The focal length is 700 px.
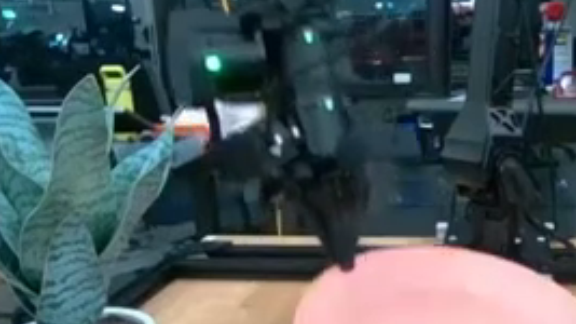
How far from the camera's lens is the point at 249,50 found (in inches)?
22.60

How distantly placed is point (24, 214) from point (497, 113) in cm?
45.0

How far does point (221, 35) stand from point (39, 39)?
3.63 m

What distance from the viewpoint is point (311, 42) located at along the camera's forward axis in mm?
575

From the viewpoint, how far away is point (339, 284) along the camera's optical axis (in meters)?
0.58

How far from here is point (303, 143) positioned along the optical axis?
22.15 inches

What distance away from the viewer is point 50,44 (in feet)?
13.02

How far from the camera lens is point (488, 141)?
0.69 metres

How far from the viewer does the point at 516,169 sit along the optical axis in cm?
69.0

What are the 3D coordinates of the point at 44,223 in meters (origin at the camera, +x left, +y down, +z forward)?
(0.136, 0.037, 0.437)

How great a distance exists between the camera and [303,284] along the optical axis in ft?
2.55

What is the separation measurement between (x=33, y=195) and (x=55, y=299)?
68mm

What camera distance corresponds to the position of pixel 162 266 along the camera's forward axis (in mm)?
823

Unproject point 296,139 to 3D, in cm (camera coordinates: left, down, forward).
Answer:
(-0.9, -1.7, 56.2)

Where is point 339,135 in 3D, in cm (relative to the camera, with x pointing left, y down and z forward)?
(-4.3, -2.1, 55.8)
